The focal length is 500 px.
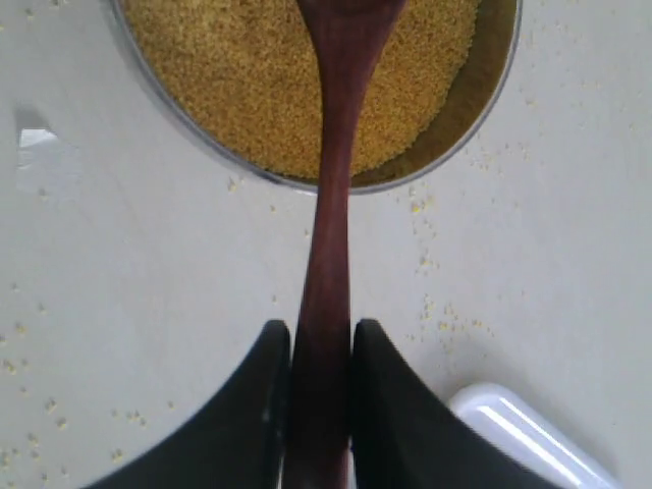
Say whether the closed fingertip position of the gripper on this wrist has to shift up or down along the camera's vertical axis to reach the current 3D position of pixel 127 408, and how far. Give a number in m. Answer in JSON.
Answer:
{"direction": "down", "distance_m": 0.040}

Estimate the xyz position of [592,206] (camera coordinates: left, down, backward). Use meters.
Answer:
(-0.159, -0.010, -0.300)

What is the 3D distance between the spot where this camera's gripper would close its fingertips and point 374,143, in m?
0.09

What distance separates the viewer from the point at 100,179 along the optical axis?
7.30 inches

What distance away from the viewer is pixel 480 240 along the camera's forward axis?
0.871 feet

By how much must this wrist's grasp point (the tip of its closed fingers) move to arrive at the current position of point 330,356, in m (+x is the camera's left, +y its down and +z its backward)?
(-0.002, -0.005, 0.020)

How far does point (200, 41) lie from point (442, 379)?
20.0 centimetres

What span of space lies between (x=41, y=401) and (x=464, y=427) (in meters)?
0.17

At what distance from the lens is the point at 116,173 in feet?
0.61

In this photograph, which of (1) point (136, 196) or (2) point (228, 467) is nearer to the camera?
(2) point (228, 467)

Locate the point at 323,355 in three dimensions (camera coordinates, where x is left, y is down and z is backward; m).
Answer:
(0.000, 0.026, -0.100)

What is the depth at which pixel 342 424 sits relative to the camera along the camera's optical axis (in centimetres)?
9.9

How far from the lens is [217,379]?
0.21 m

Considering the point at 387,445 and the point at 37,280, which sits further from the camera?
the point at 37,280

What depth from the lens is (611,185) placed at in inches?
12.07

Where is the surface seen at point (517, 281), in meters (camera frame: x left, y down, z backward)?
(-0.107, 0.032, -0.279)

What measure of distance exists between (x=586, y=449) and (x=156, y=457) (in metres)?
0.32

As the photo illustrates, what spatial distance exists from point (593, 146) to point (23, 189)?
0.953 ft

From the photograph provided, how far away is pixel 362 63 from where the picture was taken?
0.408 feet

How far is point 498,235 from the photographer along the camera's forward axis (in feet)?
0.89

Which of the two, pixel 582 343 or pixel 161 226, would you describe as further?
pixel 582 343

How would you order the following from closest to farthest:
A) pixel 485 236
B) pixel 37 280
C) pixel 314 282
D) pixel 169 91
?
1. pixel 314 282
2. pixel 169 91
3. pixel 37 280
4. pixel 485 236

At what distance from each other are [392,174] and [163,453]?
0.12 metres

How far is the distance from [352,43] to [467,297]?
6.95 inches

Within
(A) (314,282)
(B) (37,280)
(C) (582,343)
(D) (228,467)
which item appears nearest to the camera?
(D) (228,467)

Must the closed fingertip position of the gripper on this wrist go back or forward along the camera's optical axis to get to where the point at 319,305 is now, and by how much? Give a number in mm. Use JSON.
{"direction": "back", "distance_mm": 18}

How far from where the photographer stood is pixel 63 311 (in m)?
0.18
